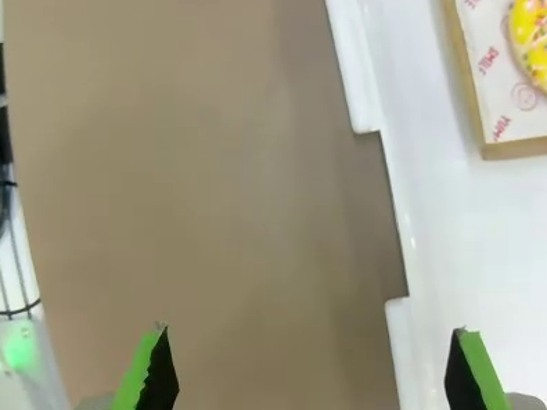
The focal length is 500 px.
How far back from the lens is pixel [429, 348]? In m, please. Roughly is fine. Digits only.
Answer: 0.29
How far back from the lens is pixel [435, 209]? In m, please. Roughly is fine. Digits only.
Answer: 0.29
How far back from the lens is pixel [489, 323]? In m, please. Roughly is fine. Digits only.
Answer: 0.29
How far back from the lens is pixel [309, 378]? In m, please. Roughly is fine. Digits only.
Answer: 0.31
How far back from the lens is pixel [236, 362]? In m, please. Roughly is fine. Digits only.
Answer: 0.32
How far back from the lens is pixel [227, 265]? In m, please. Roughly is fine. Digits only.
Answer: 0.32
